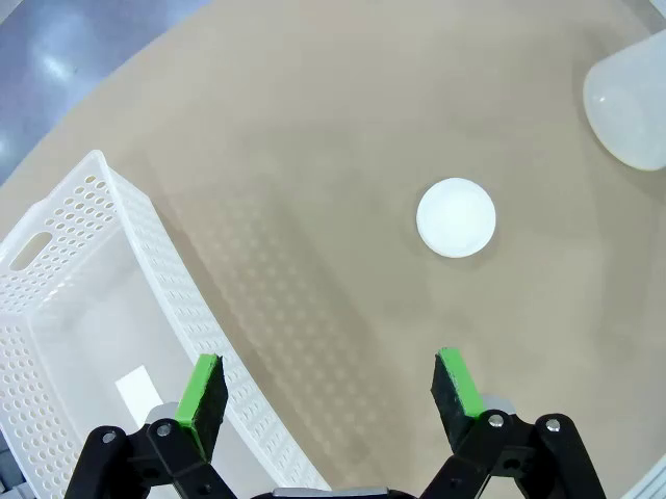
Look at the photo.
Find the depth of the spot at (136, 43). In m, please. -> 1.244 m
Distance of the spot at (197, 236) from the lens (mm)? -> 268 mm
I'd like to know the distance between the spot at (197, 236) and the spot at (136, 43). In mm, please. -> 1493 mm
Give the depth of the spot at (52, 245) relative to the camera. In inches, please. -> 9.3 in
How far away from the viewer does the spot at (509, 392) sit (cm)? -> 23.2 cm
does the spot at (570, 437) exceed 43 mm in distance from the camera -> Yes
